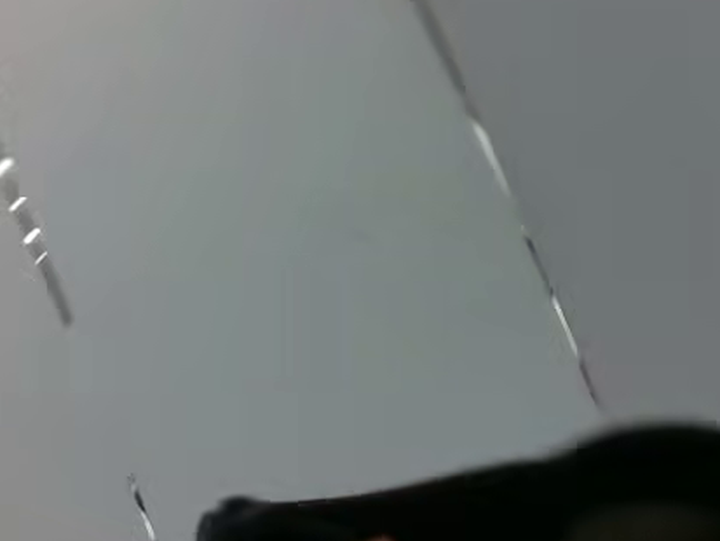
1. So which is further, the point at [532, 245] or the point at [114, 519]?
The point at [532, 245].
2. Need depth of the point at [513, 257] from the camera. (Unit: cm) Roughly is fine.
96 cm.
3. the depth at the point at [243, 438] (cm)? Roughly is fine.
87 cm.
4. how far away is the point at [366, 53] from the camera in this shot
(Unit: cm) Roughly is fine.
96 cm.
5. the camera and the point at [380, 130] less than 51 cm apart? Reply YES or NO.
NO.
6. Estimate how far from the lens the point at [379, 215] is. (Unit: cm) Roughly is fine.
94 cm.
